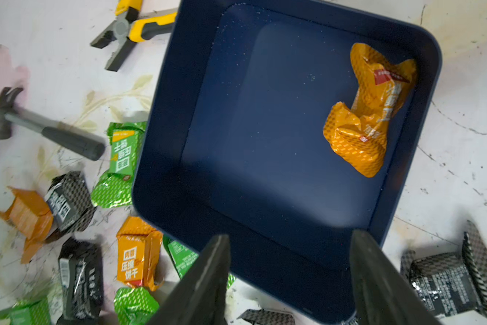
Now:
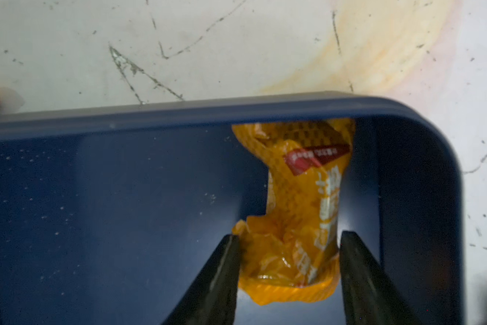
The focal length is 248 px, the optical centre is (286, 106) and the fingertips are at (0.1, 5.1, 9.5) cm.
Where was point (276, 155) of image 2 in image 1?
[370, 69]
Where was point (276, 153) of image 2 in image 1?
[370, 68]
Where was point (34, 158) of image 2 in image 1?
[243, 25]
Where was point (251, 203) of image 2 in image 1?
[344, 99]
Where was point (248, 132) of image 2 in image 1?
[359, 52]
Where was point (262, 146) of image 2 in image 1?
[364, 62]
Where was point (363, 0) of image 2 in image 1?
[446, 3]
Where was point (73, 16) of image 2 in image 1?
out of view
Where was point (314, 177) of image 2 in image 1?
[386, 87]
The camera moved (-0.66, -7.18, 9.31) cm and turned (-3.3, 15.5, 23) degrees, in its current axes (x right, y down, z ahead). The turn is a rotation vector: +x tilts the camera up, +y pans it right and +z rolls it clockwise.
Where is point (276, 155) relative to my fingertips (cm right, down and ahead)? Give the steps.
In image 1: (370, 69)
Lens distortion: small
Without the rotation = (370, 69) rotated by (3.3, -15.5, -23) degrees = (279, 40)
Disparity in y = 40 − 155 = -115 px
Pixels from centre = 40 − 106 = -66 px
Depth = (focal length × move down − pixels from centre × move ahead) ÷ disparity = (248 × (-7.18) − (-66) × 9.31) ÷ (-115) = (-1780.64 − (-614.46)) ÷ (-115) = -1166.18 ÷ (-115) = 10.1 cm
Right of the camera = (x − centre x) × depth ÷ focal length = (276 − 286) × 10.1 ÷ 248 = -0.4 cm
Down from the camera = (y − centre y) × depth ÷ focal length = (155 − 106) × 10.1 ÷ 248 = 2.0 cm
Offset = (right, down, depth) − fingertips = (-0.4, 2.0, 10.1) − (0.1, 5.1, 9.5) = (-0.5, -3.1, 0.6) cm
Between the fingers? no
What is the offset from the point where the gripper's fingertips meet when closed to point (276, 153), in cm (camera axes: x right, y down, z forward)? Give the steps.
In image 1: (370, 68)
Lens distortion: small
Without the rotation = (370, 68) rotated by (3.3, -15.5, -23) degrees = (279, 39)
Disparity in y = 39 − 153 = -114 px
Pixels from centre = 39 − 106 = -67 px
Depth = (focal length × move down − pixels from centre × move ahead) ÷ disparity = (248 × (-7.18) − (-67) × 9.31) ÷ (-114) = (-1780.64 − (-623.77)) ÷ (-114) = -1156.87 ÷ (-114) = 10.1 cm
Right of the camera = (x − centre x) × depth ÷ focal length = (276 − 286) × 10.1 ÷ 248 = -0.4 cm
Down from the camera = (y − centre y) × depth ÷ focal length = (153 − 106) × 10.1 ÷ 248 = 1.9 cm
Offset = (right, down, depth) − fingertips = (-0.4, 1.9, 10.1) − (0.1, 5.1, 9.5) = (-0.5, -3.2, 0.6) cm
Between the fingers? no
